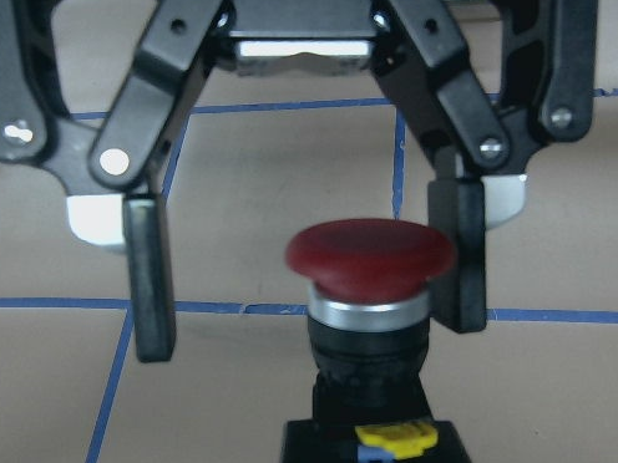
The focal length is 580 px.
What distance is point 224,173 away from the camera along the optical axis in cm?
59.9

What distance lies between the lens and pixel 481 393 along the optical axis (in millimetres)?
441

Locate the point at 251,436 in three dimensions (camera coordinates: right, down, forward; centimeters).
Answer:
(-4.6, 16.3, 45.6)

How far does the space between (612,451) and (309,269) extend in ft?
1.252

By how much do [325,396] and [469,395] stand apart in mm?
345

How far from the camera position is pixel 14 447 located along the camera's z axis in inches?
19.33

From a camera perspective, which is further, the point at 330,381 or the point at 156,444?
the point at 156,444

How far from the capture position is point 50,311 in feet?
1.818

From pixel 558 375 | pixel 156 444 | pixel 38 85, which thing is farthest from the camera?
pixel 156 444

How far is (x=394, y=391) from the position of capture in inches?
4.96

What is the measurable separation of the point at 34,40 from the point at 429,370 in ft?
1.305

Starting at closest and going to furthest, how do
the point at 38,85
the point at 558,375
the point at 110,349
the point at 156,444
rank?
the point at 38,85 < the point at 558,375 < the point at 156,444 < the point at 110,349

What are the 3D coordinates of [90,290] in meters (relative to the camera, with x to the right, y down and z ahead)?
(-0.210, 0.057, 0.558)

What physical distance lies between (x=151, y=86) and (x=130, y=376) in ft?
1.399

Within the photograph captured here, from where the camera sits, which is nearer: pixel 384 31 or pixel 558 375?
pixel 384 31

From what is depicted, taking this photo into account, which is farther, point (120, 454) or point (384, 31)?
point (120, 454)

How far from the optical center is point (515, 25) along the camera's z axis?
5.81 inches

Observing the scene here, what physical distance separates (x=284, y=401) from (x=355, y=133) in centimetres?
28.0

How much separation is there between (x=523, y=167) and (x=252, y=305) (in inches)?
15.72

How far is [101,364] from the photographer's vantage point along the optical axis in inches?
20.29

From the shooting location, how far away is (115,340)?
525mm

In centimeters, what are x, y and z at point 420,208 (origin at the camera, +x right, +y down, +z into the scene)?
(10.4, -2.1, 53.5)

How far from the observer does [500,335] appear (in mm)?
461
